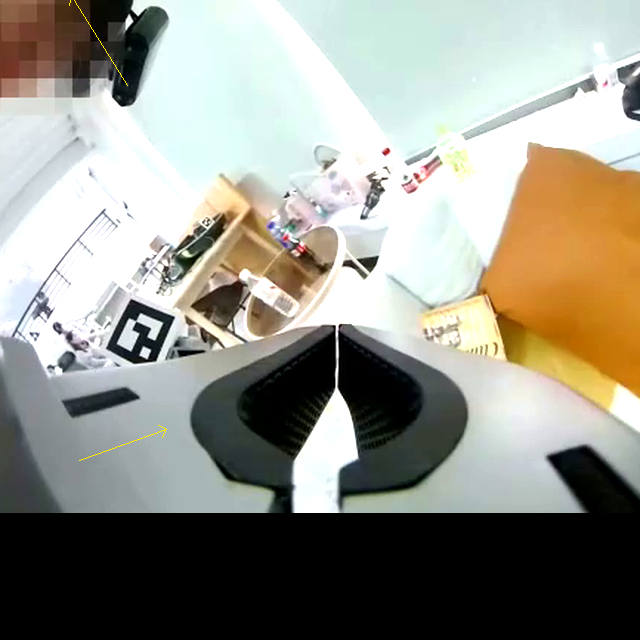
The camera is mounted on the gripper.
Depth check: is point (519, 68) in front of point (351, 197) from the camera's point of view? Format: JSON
{"value": true}
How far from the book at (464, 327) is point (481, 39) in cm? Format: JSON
{"value_cm": 82.7}
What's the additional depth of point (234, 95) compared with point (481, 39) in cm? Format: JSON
{"value_cm": 59.8}
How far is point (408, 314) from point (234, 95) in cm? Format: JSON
{"value_cm": 128.4}
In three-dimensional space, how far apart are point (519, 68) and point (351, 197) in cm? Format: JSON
{"value_cm": 88.2}
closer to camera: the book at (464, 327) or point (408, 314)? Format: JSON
{"value": "book at (464, 327)"}
